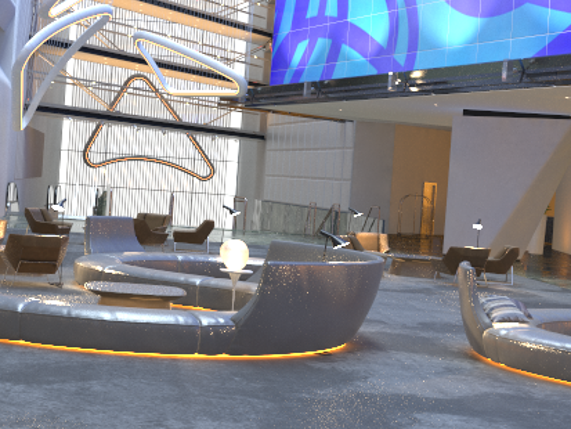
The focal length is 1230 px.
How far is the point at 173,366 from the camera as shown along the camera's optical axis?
37.3 ft

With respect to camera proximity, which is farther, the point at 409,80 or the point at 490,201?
the point at 490,201

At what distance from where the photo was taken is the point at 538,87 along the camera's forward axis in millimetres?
28571

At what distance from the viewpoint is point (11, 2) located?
37.3 meters

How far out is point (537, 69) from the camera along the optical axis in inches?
1047

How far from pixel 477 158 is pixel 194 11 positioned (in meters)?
23.1

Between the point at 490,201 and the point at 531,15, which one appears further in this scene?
the point at 490,201

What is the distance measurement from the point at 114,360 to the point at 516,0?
68.8 feet

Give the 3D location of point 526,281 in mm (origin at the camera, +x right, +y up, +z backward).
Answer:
(5014, -1399, -26811)

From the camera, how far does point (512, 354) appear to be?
12.9 meters

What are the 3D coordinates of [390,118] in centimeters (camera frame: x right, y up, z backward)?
(341, 317, -4099)

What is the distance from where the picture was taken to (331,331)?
12866 mm

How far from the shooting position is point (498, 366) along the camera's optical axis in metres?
13.3

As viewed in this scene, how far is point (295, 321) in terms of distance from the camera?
1235 centimetres

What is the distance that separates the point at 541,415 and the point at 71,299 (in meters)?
7.54

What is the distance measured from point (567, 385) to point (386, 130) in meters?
36.0

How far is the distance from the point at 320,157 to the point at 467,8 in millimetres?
20709

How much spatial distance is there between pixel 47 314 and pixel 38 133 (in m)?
42.0

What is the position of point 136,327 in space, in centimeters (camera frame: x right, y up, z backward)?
(-143, -108, -1169)

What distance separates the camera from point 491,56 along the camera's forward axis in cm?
3086
